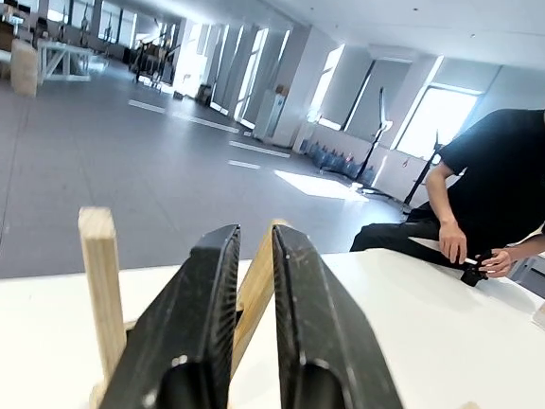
Point column 427, row 242 sits 1.081 m from the camera.
Point column 288, row 239 sits 0.079 m from the camera.
Point column 404, row 256 sits 1.042 m from the camera.
Point column 528, row 251 sits 1.039 m from the camera.
Point column 195, row 282 sits 0.062 m from the camera.
